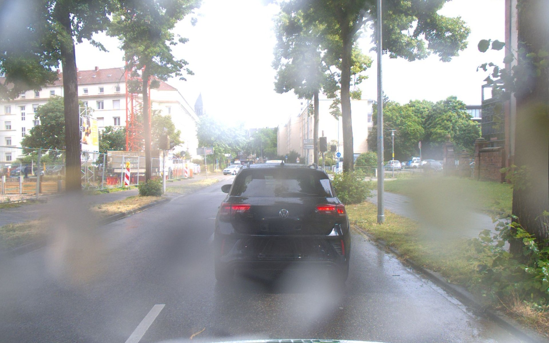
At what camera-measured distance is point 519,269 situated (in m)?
5.02

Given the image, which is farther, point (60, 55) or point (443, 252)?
point (60, 55)

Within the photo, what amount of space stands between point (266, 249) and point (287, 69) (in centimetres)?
2622

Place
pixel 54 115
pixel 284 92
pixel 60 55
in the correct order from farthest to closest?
pixel 54 115, pixel 284 92, pixel 60 55

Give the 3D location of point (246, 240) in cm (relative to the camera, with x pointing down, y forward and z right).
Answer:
(82, 550, -39)

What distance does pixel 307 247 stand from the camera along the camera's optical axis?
5362 mm

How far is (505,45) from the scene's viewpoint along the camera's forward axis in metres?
4.95

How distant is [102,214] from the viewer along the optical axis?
43.6 feet

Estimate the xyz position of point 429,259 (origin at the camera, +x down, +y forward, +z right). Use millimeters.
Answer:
(1328, 7042, 2299)

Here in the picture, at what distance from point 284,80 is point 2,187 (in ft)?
160

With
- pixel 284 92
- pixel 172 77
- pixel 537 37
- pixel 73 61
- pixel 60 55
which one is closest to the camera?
pixel 537 37

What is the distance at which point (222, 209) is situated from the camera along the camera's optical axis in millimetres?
5481

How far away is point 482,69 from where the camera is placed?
5.42m

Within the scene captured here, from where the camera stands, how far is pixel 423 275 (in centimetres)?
696

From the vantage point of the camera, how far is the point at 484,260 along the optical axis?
5.29 metres

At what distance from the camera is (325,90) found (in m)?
30.4

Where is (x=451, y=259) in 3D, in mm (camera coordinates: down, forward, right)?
(1298, 6885, 2572)

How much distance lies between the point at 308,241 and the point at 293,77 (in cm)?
2493

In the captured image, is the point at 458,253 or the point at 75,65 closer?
the point at 458,253

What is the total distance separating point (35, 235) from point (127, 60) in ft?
34.2

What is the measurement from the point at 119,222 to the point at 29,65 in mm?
4583

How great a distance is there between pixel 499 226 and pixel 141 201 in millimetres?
15556

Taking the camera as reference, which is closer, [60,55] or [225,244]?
[225,244]
